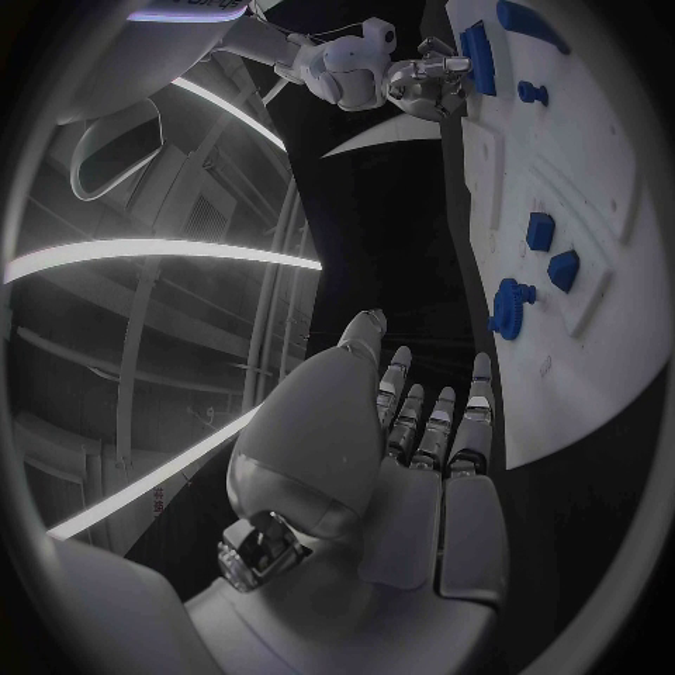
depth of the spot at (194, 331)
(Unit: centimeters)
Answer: 164.2 cm
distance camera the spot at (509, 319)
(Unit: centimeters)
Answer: 12.7 cm
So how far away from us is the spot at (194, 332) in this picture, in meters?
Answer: 1.643 m
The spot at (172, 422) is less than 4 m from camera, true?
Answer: yes
